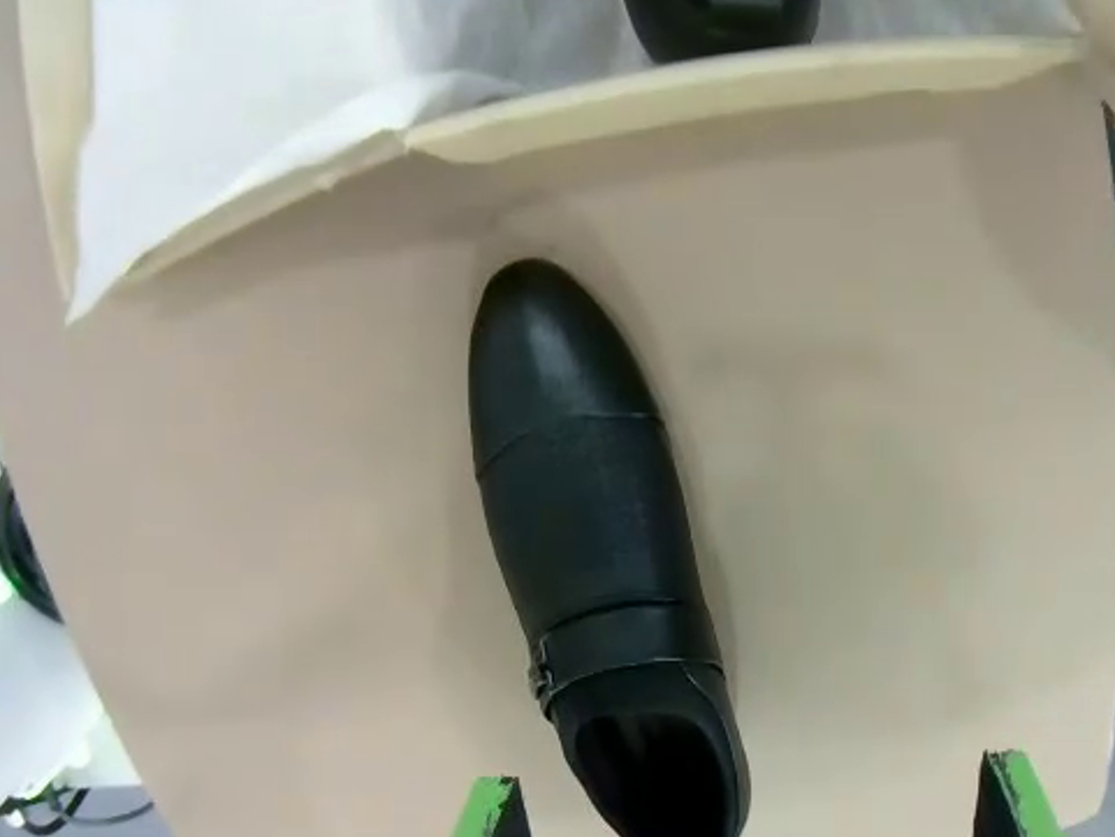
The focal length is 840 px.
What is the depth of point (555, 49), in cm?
29.6
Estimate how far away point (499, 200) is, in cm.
33.3
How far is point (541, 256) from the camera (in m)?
0.342
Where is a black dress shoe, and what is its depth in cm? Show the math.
Position in the image: (576, 469)
Endpoints: (513, 601), (691, 556)
Size in the image = sqrt((691 - 513)^2 + (601 - 556)^2) = 184 px
Physical size: about 7.5 cm
Depth = focal length * physical size / size in the image = 840 * 7.5 / 184 = 34.2 cm
